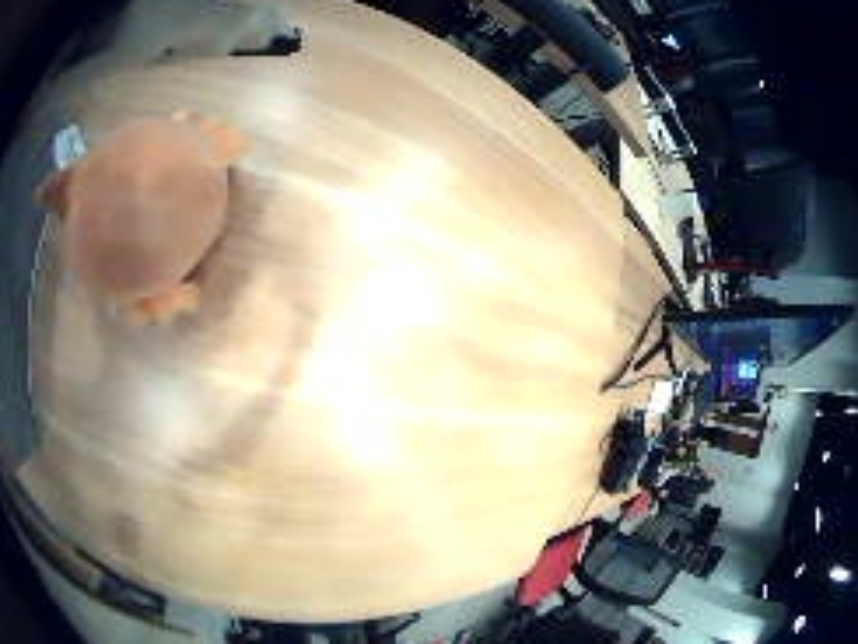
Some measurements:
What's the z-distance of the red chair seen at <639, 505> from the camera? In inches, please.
54.2 in.
